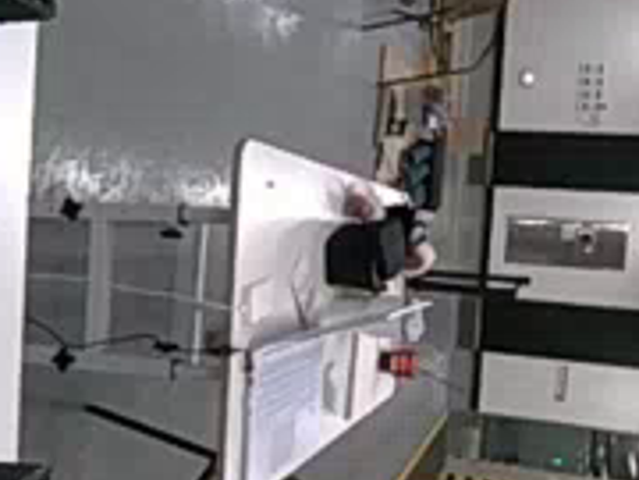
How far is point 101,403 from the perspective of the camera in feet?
6.900

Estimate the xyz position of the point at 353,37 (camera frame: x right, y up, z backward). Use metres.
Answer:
(0.178, 1.068, -4.048)

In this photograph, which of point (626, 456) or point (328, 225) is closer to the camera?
point (328, 225)

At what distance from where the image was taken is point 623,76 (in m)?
8.332

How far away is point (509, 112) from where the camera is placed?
8.824 metres

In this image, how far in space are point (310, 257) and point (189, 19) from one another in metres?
1.252

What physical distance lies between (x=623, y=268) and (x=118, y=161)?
824.9cm

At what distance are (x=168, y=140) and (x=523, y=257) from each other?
7800 mm

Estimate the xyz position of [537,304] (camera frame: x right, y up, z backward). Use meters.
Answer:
(2.747, -0.803, -9.621)

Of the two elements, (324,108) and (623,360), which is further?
(623,360)

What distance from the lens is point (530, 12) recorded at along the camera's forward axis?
8.483m

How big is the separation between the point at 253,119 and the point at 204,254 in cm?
72.3

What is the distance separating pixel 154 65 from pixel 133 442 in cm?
111.2

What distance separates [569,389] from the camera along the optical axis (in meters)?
9.583

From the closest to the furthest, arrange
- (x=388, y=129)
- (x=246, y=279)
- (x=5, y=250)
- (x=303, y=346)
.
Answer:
(x=5, y=250)
(x=246, y=279)
(x=303, y=346)
(x=388, y=129)

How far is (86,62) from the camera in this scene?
1.963m

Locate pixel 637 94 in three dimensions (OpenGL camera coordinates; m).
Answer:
(3.478, 1.600, -8.331)

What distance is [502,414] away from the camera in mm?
9815

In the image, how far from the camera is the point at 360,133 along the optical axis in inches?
170.14

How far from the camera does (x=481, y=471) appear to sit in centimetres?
810.7

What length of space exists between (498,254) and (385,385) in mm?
7739

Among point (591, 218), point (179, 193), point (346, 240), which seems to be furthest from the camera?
point (591, 218)

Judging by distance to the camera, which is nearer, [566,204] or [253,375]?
[253,375]
